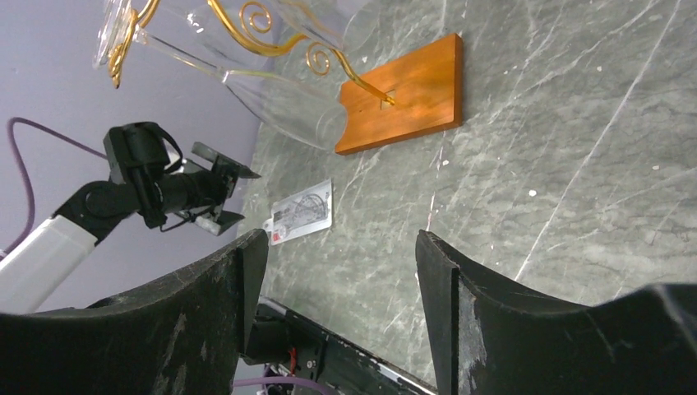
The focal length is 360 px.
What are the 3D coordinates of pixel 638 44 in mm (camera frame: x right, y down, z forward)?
(254, -135, 316)

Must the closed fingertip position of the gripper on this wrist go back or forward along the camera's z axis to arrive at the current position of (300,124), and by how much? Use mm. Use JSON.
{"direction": "forward", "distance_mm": 205}

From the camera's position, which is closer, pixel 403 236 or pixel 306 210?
pixel 403 236

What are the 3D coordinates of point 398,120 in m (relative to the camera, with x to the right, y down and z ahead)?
(0.058, -0.101, 0.482)

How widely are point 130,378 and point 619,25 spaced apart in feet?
1.430

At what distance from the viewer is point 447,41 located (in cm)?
44.6

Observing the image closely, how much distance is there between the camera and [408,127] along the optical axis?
0.466m

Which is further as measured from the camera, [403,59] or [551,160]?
[403,59]

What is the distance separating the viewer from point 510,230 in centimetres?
36.5

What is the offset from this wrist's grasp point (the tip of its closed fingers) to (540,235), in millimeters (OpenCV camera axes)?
(185, 20, 194)

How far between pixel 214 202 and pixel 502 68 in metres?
0.450

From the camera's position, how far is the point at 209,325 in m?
0.091

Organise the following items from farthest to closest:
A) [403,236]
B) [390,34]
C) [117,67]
[390,34], [403,236], [117,67]

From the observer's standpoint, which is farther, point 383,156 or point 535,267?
point 383,156

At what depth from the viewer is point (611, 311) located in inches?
1.58

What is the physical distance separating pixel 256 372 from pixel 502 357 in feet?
2.202

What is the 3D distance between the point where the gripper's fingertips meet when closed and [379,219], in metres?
0.351

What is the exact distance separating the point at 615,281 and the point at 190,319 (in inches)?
13.19

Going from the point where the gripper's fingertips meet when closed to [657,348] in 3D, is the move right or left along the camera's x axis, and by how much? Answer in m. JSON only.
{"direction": "right", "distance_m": 0.036}

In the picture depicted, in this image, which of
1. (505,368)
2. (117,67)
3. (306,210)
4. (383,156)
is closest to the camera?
(505,368)

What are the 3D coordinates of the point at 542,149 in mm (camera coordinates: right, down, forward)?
(189, -47, 358)

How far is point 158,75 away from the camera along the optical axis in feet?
2.272

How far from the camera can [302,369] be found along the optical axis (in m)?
0.540

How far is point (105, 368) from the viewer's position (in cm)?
5.5

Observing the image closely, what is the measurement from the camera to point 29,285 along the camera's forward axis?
0.378 m

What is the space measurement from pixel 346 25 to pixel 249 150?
564 mm

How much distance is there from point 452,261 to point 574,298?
10.92 inches
